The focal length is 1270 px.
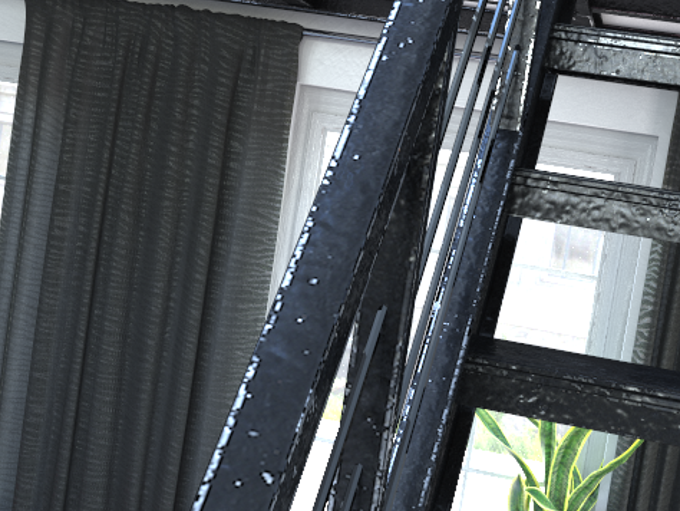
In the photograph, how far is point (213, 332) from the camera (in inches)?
161

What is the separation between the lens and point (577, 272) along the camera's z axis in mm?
4034

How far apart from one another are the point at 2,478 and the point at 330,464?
12.3ft

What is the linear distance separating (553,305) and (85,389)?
1.55 metres

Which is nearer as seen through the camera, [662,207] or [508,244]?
[662,207]

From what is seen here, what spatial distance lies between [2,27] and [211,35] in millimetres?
775

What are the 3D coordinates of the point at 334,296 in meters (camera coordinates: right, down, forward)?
(0.00, 0.02, 0.61)

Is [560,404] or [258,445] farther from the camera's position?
[560,404]

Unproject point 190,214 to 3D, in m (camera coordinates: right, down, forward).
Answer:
(-0.48, -0.13, 4.06)

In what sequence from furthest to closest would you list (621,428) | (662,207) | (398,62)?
(662,207), (621,428), (398,62)

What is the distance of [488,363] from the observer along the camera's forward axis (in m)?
1.18

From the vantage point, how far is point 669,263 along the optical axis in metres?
3.76

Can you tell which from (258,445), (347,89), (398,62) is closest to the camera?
(258,445)

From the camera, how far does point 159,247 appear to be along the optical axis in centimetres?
405

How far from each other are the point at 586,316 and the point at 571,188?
9.08 ft

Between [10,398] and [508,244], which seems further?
[10,398]

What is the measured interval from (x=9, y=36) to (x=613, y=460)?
240 cm

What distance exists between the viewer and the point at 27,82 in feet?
13.7

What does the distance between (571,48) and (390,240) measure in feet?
2.58

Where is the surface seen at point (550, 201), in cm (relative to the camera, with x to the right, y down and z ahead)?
(22, -6, 135)

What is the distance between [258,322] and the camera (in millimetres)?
4076

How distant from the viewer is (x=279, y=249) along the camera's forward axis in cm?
424

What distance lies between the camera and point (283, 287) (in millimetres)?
615
